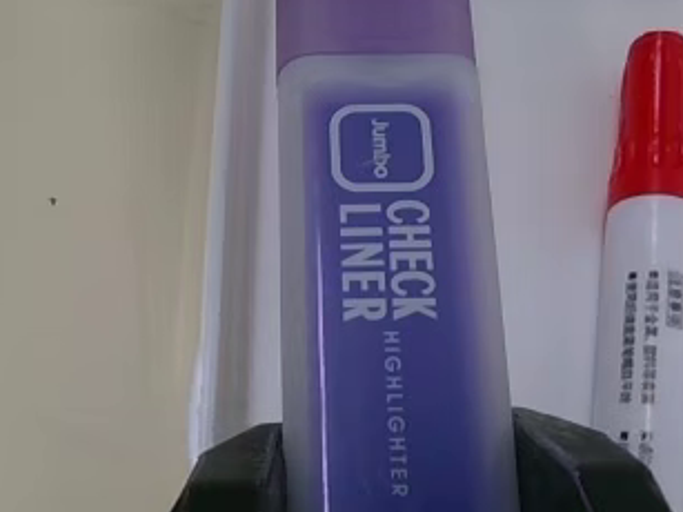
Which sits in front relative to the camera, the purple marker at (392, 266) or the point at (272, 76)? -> The purple marker at (392, 266)
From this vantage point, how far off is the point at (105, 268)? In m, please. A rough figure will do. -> Approx. 0.13 m
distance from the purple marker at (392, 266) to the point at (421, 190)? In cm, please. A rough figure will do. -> Approx. 1 cm
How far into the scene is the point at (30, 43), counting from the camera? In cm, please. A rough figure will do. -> Approx. 15 cm
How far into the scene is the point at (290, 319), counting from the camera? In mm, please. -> Approx. 95 mm
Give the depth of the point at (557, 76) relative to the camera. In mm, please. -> Approx. 154 mm
